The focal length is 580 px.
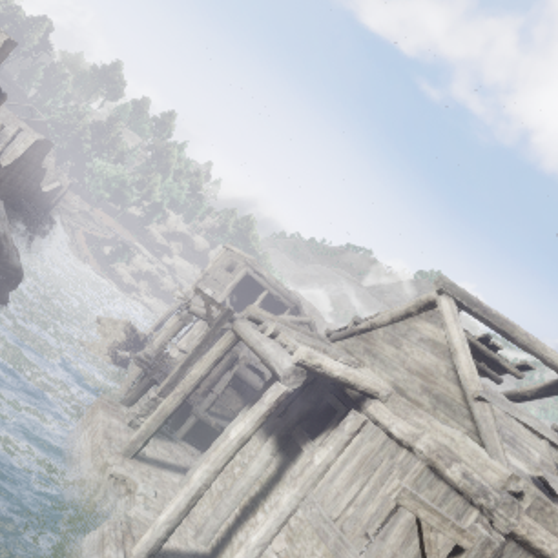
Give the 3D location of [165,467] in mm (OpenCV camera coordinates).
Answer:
(-3248, 5672, 17687)

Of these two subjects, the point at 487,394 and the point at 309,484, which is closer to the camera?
the point at 487,394

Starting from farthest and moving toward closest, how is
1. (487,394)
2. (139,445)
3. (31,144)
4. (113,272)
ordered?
(113,272), (31,144), (139,445), (487,394)

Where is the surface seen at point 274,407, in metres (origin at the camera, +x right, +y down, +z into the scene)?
(-0.03, 2.76, 12.30)

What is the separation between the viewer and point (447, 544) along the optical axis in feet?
29.4

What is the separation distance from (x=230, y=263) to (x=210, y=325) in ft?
115

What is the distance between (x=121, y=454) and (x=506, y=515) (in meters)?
11.1

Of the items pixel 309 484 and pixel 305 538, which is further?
pixel 309 484

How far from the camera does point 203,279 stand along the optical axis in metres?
45.0

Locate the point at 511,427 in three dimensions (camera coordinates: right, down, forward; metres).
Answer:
(4.41, 2.83, 10.31)

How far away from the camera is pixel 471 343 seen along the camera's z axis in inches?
569

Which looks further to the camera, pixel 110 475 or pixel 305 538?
pixel 110 475

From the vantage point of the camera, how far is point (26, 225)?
59.3 m

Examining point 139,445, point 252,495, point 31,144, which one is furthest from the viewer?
point 31,144

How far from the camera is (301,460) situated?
45.3ft

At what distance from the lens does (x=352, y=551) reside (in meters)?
10.5

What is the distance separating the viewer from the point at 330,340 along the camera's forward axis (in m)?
16.7

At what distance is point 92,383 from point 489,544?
930 inches

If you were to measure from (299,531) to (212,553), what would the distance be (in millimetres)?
3170

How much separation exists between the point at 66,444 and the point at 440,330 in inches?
489

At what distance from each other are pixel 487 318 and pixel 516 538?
5686mm

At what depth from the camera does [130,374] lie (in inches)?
1176

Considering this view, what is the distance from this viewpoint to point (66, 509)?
1463cm
